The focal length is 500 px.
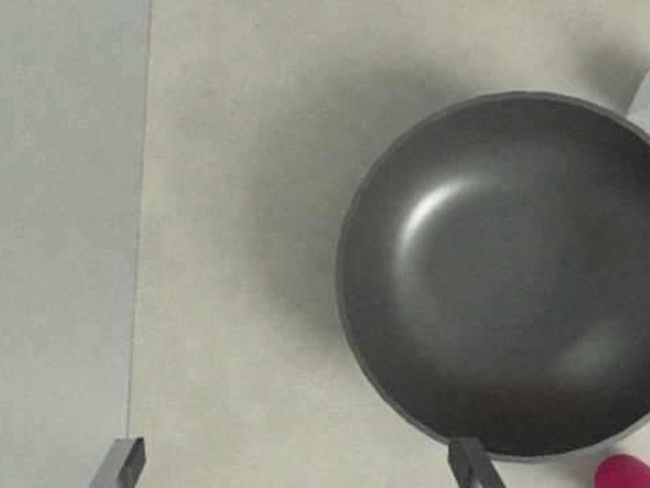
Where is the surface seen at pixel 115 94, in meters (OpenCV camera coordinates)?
(-0.464, -0.331, 1.094)

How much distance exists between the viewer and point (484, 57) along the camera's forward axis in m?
0.260

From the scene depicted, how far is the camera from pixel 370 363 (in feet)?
0.723

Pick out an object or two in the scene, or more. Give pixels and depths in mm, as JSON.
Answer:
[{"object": "bowl", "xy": [527, 277], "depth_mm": 255}]

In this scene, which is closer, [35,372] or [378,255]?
[378,255]

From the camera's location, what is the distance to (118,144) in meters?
1.092

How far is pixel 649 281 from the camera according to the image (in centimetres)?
23.6

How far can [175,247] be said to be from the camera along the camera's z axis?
0.857 ft

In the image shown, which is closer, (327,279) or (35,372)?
(327,279)

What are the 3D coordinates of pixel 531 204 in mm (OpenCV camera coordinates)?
(101, -20, 255)

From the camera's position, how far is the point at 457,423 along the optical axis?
22.7cm

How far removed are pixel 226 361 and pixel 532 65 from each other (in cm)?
21.6

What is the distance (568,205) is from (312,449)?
0.175 m

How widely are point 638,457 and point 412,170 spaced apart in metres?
0.180

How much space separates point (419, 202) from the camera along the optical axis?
25.0 centimetres

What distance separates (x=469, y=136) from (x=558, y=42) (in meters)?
0.076

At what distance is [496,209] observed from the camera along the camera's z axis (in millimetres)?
255

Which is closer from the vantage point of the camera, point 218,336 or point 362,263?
point 362,263
